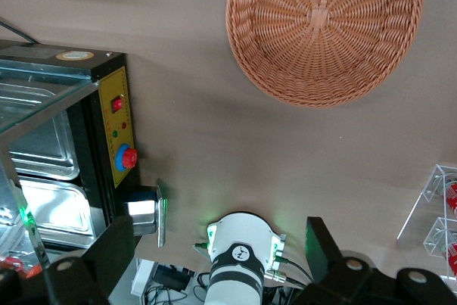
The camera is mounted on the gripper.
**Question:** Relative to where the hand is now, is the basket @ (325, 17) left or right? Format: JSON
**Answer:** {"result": "right"}

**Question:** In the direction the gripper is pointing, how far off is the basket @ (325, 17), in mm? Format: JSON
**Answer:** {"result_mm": 355}

